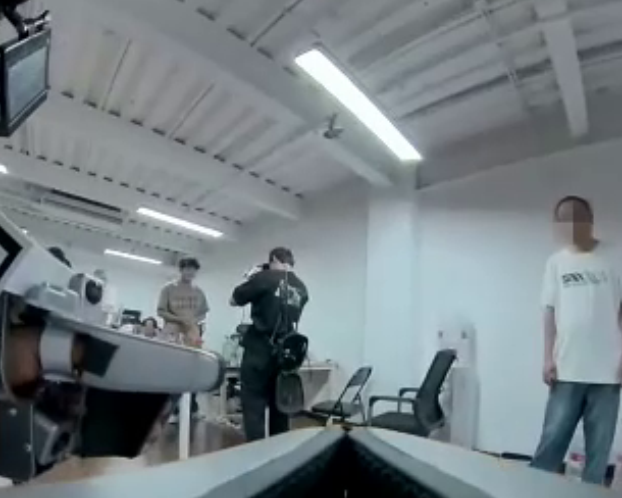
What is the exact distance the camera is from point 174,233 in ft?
16.81

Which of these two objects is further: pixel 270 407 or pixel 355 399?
pixel 355 399

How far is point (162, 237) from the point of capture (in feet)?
16.50

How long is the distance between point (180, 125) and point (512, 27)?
3.01 m

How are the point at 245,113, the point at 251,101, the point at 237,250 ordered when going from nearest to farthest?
1. the point at 251,101
2. the point at 245,113
3. the point at 237,250

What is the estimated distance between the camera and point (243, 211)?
495.0 cm

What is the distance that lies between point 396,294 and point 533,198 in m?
1.38

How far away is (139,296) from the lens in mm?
4856

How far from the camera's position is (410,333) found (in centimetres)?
243.2

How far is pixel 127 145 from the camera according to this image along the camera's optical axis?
3019mm

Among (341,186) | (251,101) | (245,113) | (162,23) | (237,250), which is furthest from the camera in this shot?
(237,250)

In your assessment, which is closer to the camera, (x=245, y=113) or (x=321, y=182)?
(x=245, y=113)

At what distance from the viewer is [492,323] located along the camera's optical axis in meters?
2.03

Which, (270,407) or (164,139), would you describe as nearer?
(270,407)

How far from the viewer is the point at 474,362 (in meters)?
2.04

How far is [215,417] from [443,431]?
2.56 meters

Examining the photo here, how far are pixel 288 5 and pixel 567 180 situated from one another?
2.28 meters

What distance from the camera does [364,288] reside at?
3.11 meters

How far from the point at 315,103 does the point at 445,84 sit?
1024mm

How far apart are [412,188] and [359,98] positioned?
1.31 meters

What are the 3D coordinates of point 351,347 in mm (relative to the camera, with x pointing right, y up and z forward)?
(406, -1004, 3019)

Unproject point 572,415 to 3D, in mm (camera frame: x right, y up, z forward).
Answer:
(1127, -703, 949)

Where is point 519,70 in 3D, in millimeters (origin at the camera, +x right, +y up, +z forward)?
(1473, 1363, 1852)
